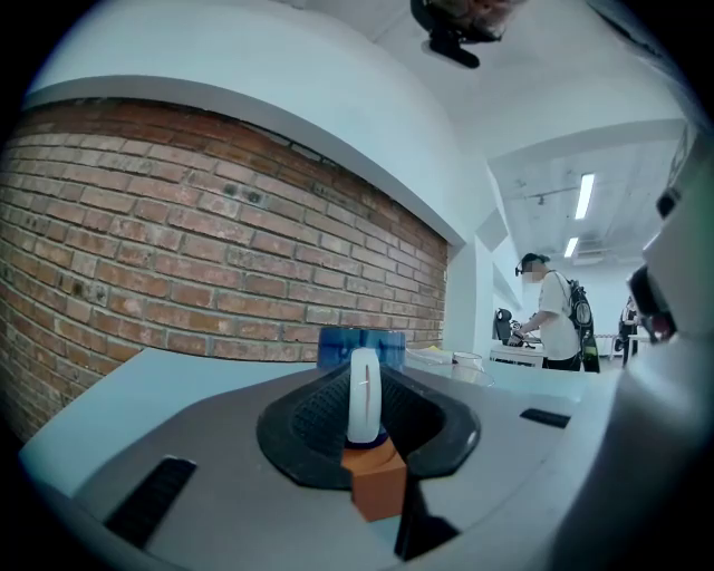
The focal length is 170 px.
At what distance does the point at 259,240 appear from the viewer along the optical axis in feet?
1.324

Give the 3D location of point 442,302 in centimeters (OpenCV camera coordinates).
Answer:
(48.8, 10.9, 94.6)

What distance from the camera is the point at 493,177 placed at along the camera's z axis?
0.987 m

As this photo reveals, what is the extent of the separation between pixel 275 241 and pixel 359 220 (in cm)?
31.8

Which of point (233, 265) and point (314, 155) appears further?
point (314, 155)

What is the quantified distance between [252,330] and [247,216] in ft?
0.984

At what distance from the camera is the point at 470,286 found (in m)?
0.869

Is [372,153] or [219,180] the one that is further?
[372,153]

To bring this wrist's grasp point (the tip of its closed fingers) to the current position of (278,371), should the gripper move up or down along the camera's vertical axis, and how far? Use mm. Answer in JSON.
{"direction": "down", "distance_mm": 160}

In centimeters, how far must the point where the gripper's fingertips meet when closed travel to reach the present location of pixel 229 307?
40.9

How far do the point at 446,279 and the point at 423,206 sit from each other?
512mm

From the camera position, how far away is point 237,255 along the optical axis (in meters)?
0.370

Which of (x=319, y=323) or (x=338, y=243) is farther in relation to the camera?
(x=338, y=243)

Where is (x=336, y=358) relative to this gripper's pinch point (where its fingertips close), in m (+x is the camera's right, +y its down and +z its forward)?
(-0.026, 0.001, 0.008)

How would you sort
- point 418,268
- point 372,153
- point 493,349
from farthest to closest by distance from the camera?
point 493,349, point 418,268, point 372,153

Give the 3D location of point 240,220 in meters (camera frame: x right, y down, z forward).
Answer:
(-0.314, -0.169, 0.374)

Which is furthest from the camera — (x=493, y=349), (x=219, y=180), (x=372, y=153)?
(x=493, y=349)

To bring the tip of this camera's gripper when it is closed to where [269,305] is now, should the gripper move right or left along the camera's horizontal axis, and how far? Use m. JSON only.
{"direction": "left", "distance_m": 0.248}

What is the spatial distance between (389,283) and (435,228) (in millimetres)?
436

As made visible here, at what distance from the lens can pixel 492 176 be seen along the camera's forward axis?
959mm

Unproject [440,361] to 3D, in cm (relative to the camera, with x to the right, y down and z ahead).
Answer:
(30.4, 29.6, 57.7)

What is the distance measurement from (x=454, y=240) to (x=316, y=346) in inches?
36.81

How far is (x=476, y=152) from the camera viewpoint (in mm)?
951

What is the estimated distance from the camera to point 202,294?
0.316 m

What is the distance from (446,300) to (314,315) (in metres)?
0.817

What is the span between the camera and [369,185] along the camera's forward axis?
0.647 m

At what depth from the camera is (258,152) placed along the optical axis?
389 mm
